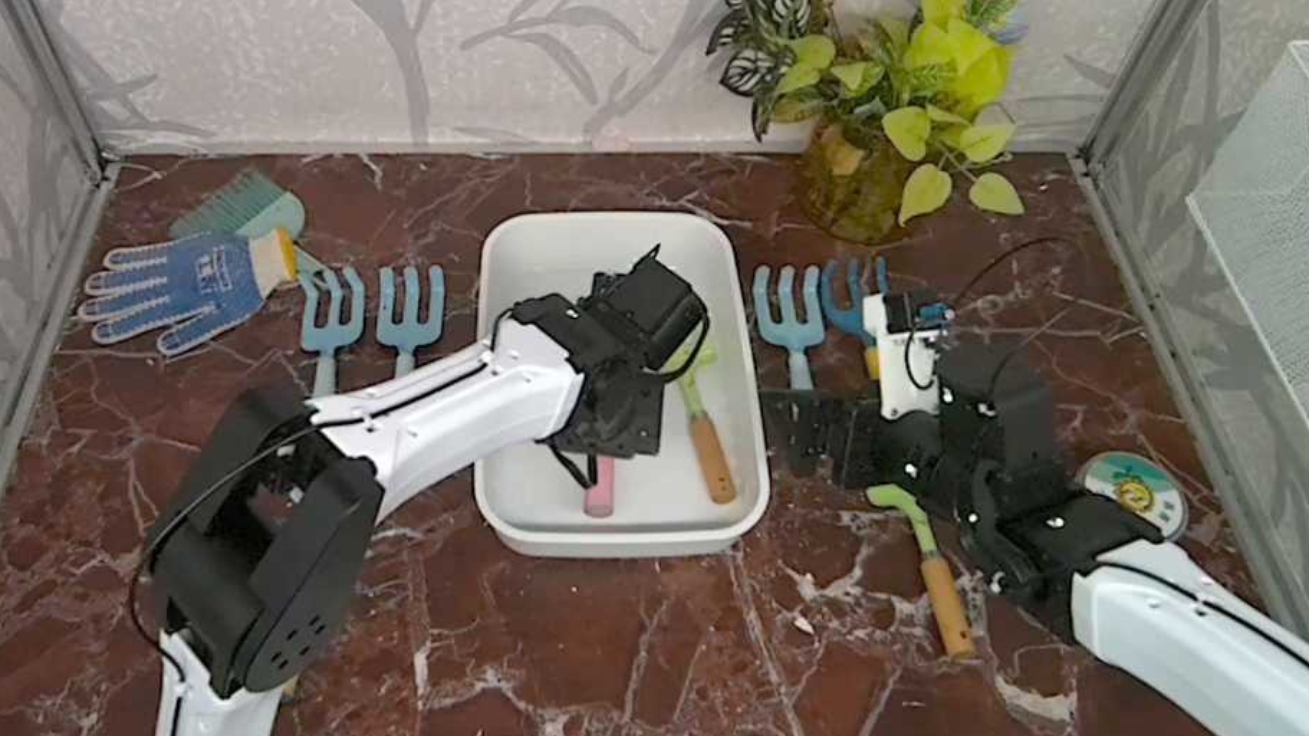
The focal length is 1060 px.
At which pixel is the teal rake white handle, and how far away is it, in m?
(332, 339), 1.062 m
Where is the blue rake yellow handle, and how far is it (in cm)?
(831, 275), 109.6 cm
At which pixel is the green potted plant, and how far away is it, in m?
(895, 120), 0.945 m
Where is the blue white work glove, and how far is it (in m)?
(178, 293), 1.100 m
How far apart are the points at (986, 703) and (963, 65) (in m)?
0.537
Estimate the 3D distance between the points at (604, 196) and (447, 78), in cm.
22.3
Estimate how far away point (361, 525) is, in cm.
49.8
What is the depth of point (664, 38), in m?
1.158
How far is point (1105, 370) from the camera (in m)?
1.050
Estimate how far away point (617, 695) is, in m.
0.849
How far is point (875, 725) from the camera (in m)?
0.834
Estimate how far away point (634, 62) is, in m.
1.184
